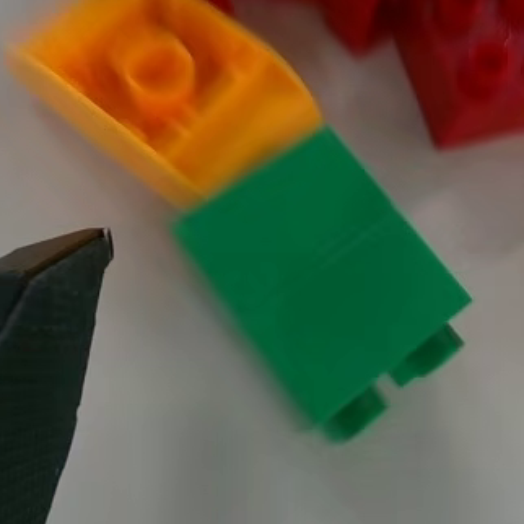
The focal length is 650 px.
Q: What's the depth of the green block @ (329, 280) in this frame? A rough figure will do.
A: Depth: 0.11 m.
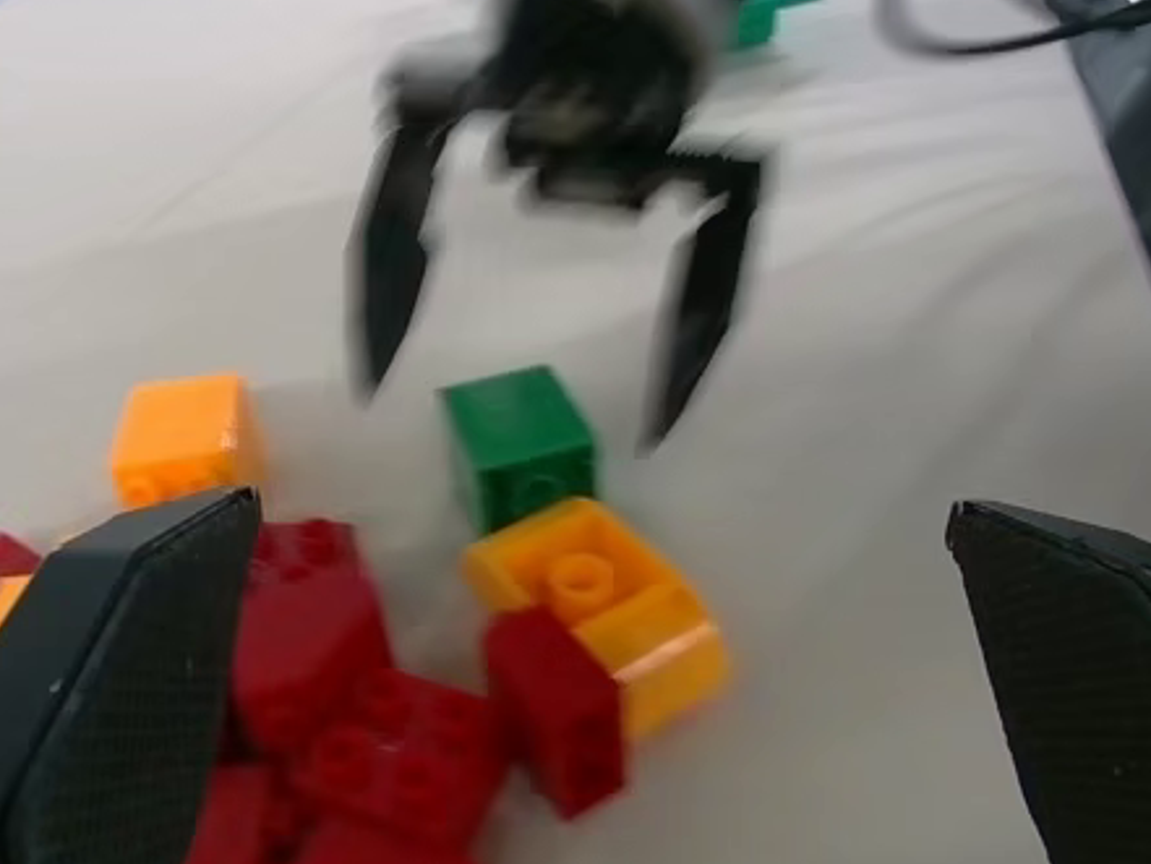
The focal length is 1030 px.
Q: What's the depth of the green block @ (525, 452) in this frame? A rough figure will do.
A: Depth: 0.25 m.
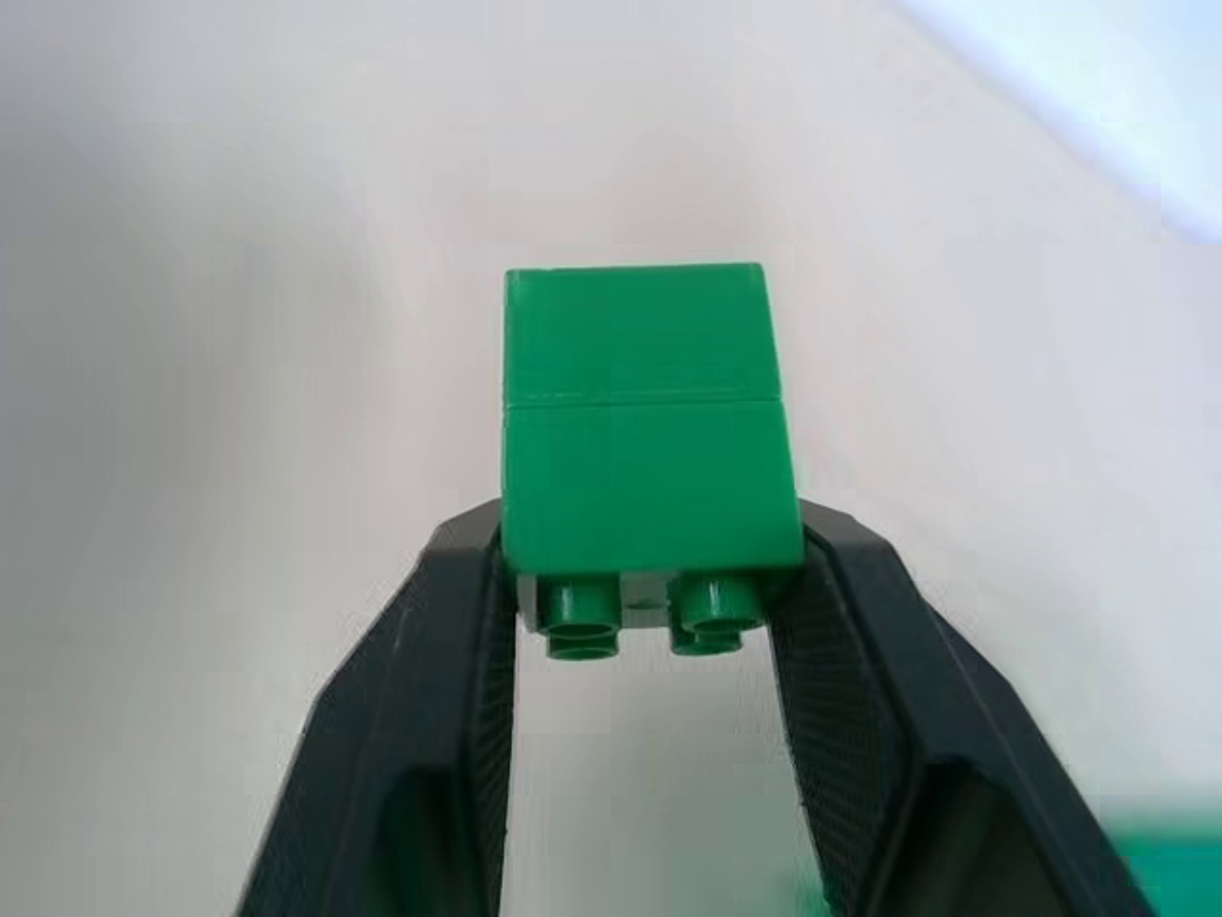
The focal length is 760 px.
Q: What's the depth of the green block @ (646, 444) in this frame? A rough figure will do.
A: Depth: 0.08 m.
